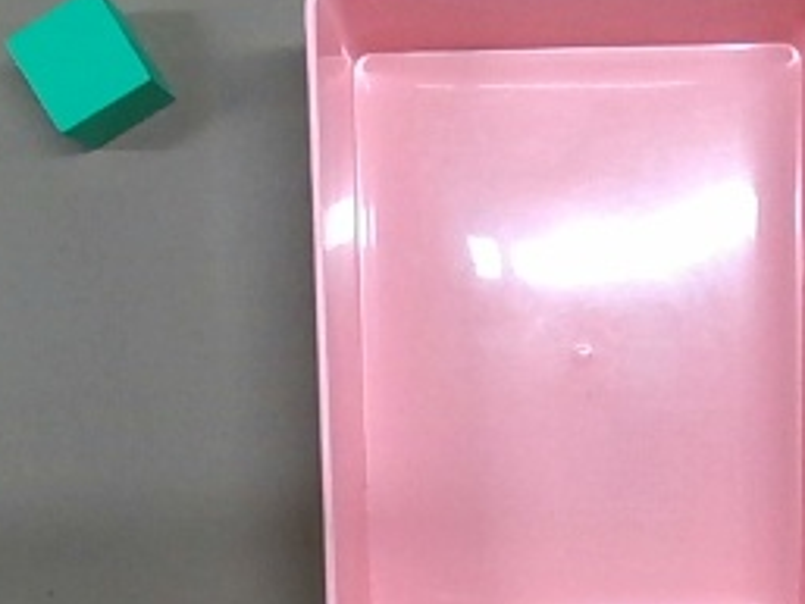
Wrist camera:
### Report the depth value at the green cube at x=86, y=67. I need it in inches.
21.2 inches.

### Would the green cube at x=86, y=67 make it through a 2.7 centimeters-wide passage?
No.

